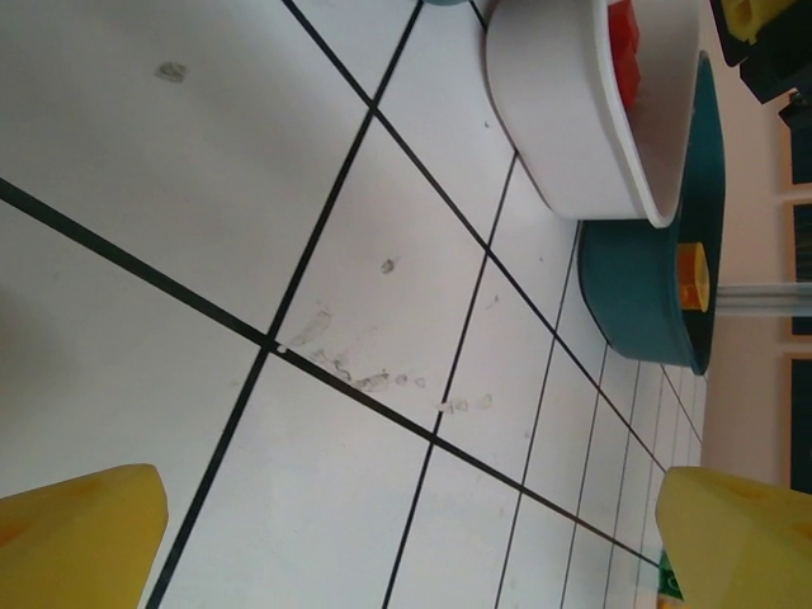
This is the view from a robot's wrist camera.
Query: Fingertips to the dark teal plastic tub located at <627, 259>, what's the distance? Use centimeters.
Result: My estimate: 28cm.
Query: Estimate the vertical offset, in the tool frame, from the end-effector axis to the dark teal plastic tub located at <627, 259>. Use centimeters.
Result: Move 5cm down.
